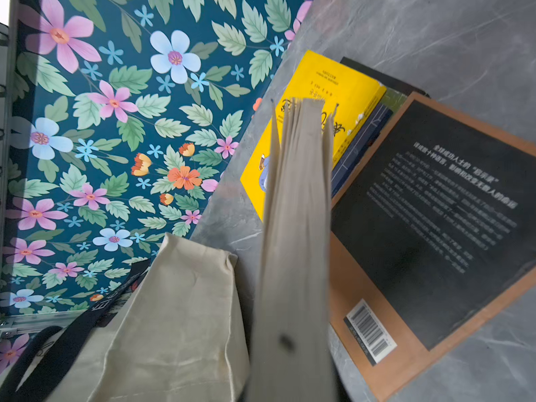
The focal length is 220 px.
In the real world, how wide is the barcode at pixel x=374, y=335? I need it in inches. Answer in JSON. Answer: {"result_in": 0.9}
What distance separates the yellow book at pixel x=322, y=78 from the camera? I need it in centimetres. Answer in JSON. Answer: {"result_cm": 26.7}
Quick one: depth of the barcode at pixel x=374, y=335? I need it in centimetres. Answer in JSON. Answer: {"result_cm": 19.0}
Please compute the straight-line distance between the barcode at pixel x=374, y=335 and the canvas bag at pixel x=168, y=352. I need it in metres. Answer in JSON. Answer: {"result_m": 0.249}
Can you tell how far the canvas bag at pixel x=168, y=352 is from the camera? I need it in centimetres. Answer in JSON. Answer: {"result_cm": 28.0}
